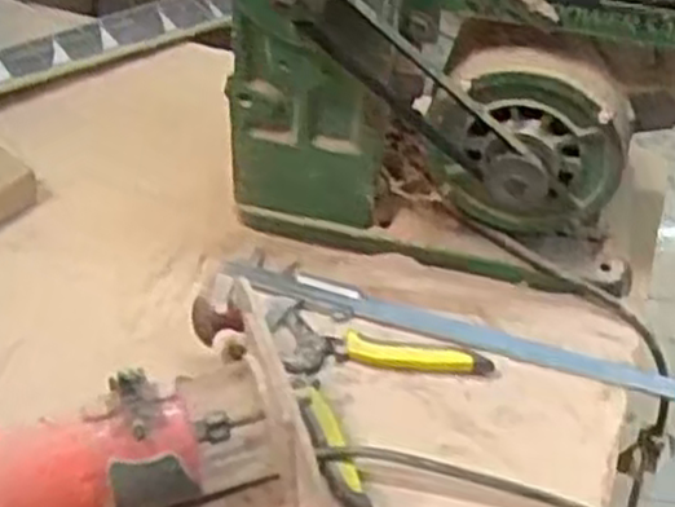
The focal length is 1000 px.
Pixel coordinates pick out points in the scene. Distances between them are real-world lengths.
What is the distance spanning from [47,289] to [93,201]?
90 millimetres

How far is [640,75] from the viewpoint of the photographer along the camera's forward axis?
0.639 m

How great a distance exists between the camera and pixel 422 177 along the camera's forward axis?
2.356ft

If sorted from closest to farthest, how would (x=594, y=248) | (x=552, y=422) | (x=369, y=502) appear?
(x=369, y=502) → (x=552, y=422) → (x=594, y=248)

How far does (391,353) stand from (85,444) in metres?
0.220

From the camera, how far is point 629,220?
0.767m

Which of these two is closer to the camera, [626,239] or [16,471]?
[16,471]

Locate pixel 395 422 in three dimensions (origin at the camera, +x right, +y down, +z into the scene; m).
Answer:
(0.038, 0.110, 0.670)

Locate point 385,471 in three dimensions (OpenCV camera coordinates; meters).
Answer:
(0.030, 0.133, 0.628)

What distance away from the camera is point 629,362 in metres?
0.703

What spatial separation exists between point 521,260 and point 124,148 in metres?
0.337

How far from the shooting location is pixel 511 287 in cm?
73.9

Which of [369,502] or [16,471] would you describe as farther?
[369,502]

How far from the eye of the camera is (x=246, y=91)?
69.4 centimetres

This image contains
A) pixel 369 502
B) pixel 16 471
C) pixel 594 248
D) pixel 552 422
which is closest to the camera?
pixel 16 471

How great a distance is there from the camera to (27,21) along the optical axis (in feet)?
3.170

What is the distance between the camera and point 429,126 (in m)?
0.673

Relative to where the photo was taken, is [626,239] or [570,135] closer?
[570,135]

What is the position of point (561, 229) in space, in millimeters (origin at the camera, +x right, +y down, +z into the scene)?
(164, -17, 724)

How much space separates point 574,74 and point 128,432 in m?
0.347

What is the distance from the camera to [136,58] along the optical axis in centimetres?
90.2

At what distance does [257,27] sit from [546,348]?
29.6cm

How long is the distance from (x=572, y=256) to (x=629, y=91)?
0.138 metres
